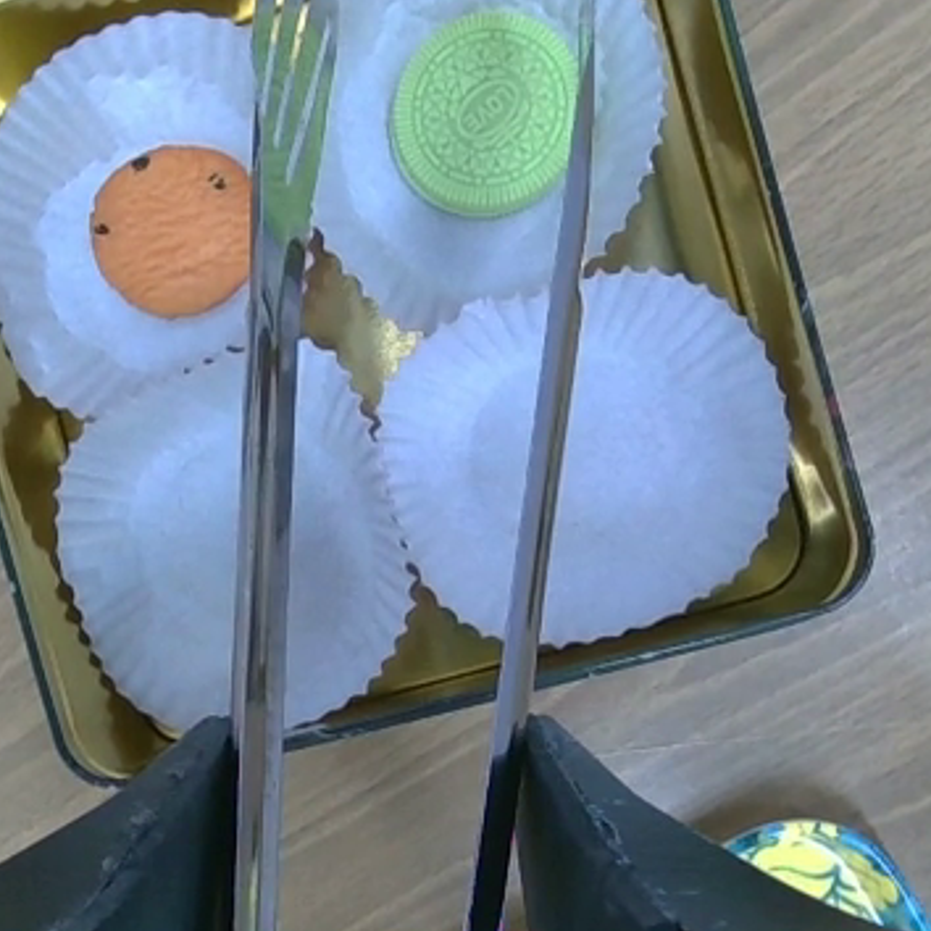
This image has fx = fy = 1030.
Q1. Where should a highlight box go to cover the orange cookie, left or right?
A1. Left.

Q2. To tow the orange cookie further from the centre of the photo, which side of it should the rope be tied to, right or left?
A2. Left.

